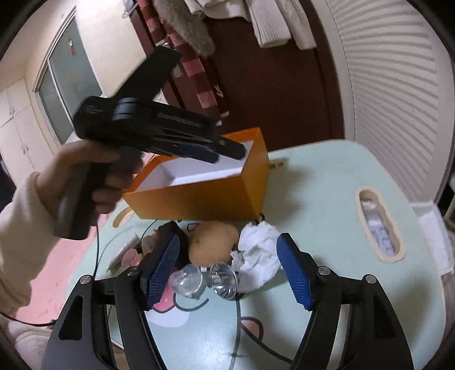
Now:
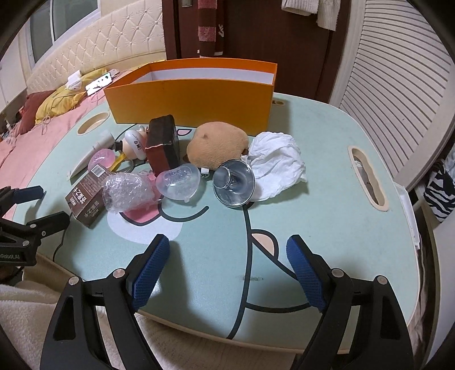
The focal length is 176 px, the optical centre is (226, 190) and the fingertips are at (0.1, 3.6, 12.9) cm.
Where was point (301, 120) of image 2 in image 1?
[301, 179]
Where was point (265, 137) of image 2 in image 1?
[246, 233]
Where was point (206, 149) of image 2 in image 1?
[199, 253]
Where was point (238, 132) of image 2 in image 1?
[225, 230]
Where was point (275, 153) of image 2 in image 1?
[256, 248]
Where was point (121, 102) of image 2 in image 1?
[137, 204]
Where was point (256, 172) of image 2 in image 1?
[247, 264]
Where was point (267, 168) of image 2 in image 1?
[253, 260]
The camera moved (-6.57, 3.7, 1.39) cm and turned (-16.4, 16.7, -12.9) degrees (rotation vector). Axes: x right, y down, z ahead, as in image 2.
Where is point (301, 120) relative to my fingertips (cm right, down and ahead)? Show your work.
In image 1: (301, 179)
Lens distortion: too large to triangulate
Depth ≈ 22.9 cm
Right of the camera ≈ 11.1 cm
Down from the camera ≈ -10.3 cm
Offset = (right, down, depth) − fingertips = (11.1, -10.3, 22.9) − (0.1, 3.6, 12.9) = (11.0, -13.9, 10.0) cm
If I closed now, would that point be between the fingertips? no
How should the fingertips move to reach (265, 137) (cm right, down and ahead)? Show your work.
In image 1: (246, 233)
Lens distortion: small
Corrected for the turn = (246, 233) rotated by (16.4, -16.7, 12.9) degrees = (190, 180)
Disparity in x = 190 − 265 = -75 px
Pixels from centre = 190 − 226 = -36 px
Depth = (focal length × move right − pixels from centre × move ahead) / disparity = (176 × (-6.57) − (-36) × 1.39) / (-75) = (-1156.32 − (-50.04)) / (-75) = -1106.28 / (-75) = 14.8 cm
Right of the camera ≈ 3.4 cm
Down from the camera ≈ -4.7 cm
Offset = (right, down, depth) − fingertips = (3.4, -4.7, 14.8) − (0.1, 3.6, 12.9) = (3.3, -8.3, 1.9) cm
If I closed now, would that point be between the fingertips? no
